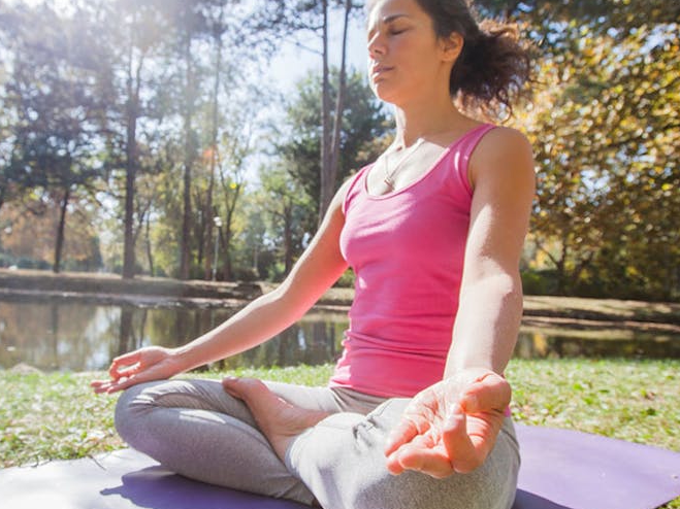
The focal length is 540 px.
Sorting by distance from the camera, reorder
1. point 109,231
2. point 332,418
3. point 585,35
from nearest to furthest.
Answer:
1. point 332,418
2. point 585,35
3. point 109,231

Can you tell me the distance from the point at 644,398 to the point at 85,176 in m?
20.4

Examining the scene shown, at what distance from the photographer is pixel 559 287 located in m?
23.6

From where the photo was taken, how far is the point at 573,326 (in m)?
15.0

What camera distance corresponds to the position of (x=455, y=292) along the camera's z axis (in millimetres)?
1563

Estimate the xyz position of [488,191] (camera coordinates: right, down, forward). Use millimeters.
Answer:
(365, -157, 1409)

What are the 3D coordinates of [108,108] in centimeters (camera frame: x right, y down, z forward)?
(-863, -544, 1969)

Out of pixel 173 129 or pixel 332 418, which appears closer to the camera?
pixel 332 418

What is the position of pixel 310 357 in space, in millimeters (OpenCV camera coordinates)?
(-443, 1469, 7730)

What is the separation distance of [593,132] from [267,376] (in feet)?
22.9

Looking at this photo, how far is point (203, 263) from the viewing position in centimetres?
2912

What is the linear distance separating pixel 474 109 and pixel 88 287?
1833 centimetres

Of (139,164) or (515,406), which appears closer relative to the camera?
(515,406)

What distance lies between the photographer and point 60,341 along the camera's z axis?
8727mm

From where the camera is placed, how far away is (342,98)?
12617 mm

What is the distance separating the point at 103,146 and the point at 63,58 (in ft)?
11.3

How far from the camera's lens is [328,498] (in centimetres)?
121

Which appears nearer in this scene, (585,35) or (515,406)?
(515,406)

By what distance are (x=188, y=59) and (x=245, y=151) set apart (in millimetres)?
8533

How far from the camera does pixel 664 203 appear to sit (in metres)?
11.4

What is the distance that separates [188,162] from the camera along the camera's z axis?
21.1 m

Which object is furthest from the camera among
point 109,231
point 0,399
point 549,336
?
point 109,231

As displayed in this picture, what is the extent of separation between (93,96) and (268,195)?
11.3m
